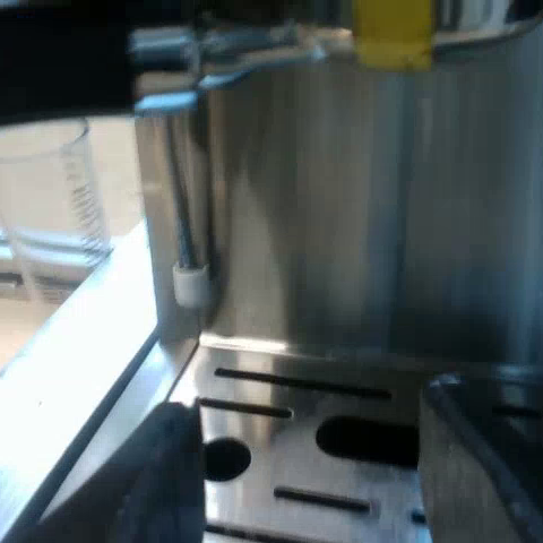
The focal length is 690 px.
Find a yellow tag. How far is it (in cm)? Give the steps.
Position in the image: (393, 28)
Opposite edges: (355, 35), (431, 35)
Apparent span = 431 − 355 = 76 px
Physical span ≈ 1.6 cm
Distance from the camera = focal length × physical span ÷ apparent span = 690 × 1.6 ÷ 76 = 14.5 cm
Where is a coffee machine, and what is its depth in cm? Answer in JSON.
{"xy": [385, 266], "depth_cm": 23.8}
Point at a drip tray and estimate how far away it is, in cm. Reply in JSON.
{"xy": [312, 444], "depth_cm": 22.8}
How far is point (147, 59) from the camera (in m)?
0.137
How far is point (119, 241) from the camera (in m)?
0.366
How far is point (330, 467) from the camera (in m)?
0.219
